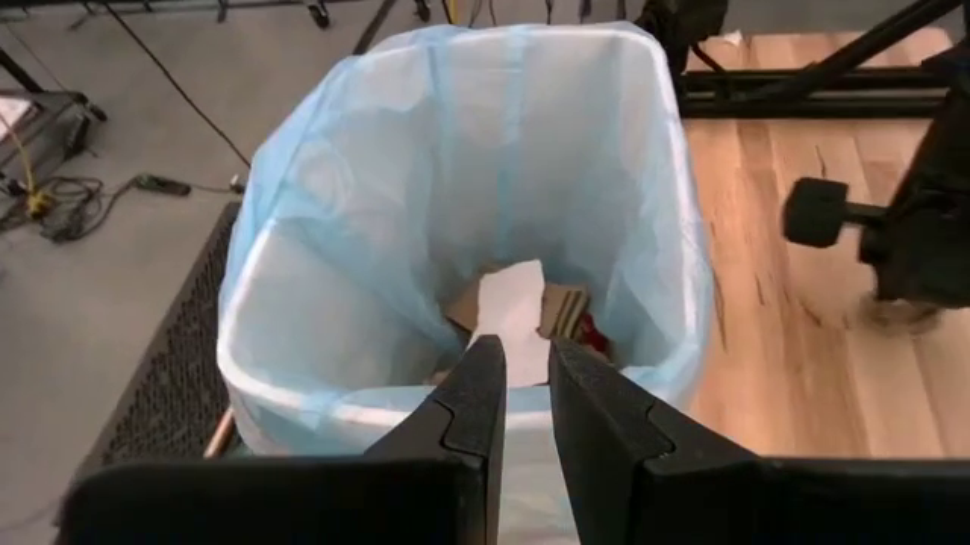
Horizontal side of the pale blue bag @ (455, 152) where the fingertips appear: right
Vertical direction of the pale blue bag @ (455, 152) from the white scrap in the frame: up
